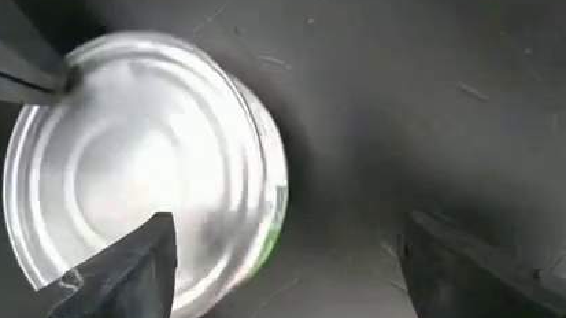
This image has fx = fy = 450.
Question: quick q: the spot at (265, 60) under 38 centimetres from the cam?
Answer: Yes.

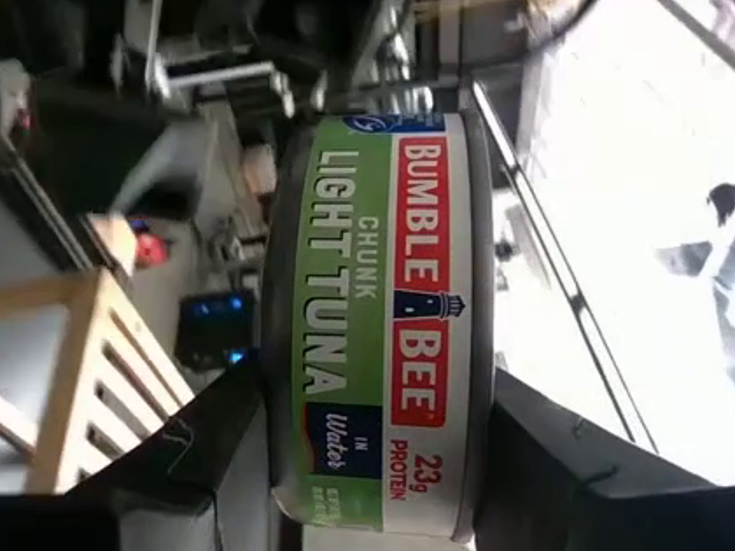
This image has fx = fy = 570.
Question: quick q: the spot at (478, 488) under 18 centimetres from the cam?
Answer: Yes.

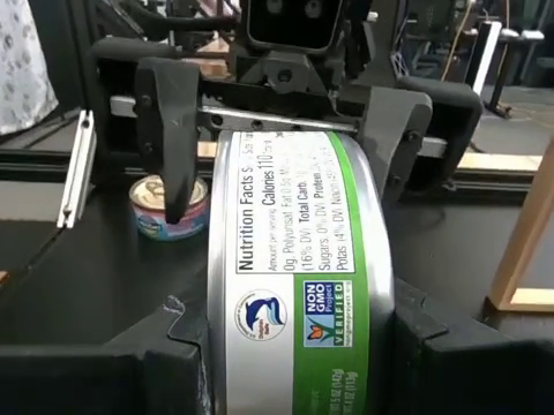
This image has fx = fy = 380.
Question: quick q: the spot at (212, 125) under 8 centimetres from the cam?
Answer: No.

